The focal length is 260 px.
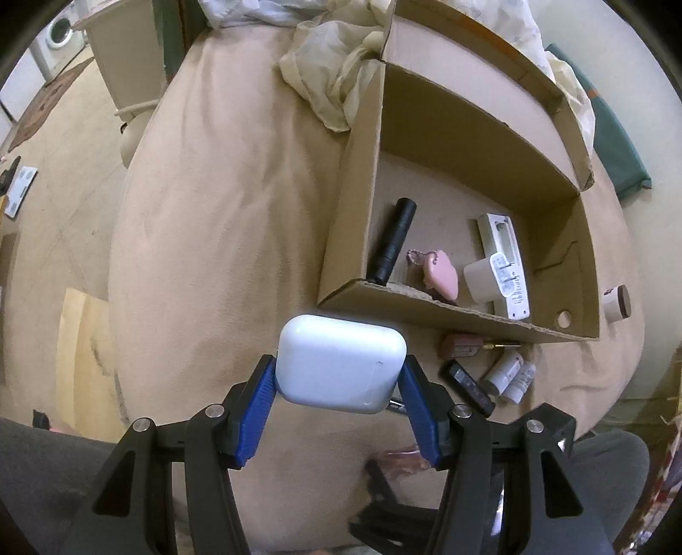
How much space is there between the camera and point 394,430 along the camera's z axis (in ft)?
0.645

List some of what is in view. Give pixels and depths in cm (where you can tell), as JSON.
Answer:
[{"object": "cardboard box", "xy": [554, 329]}, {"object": "bed", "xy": [222, 205], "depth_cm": 19.7}]

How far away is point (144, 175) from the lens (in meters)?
0.184

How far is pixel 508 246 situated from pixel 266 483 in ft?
1.096

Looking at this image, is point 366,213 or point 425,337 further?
point 425,337

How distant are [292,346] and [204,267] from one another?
126 millimetres

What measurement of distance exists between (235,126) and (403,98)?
0.164 metres

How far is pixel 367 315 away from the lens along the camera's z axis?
0.199 metres

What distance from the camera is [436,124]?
0.196 m

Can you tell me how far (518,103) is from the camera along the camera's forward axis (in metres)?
0.422

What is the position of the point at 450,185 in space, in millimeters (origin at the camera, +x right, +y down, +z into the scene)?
(130, -122, 267)

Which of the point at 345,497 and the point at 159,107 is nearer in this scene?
the point at 345,497

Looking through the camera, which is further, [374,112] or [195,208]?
[195,208]

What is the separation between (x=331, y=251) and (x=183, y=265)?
0.384 feet

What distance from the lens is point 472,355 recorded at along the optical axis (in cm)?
23.1

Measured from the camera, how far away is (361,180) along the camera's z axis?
136 millimetres

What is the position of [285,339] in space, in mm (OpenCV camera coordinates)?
(-21, 20, 103)

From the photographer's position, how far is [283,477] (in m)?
0.166
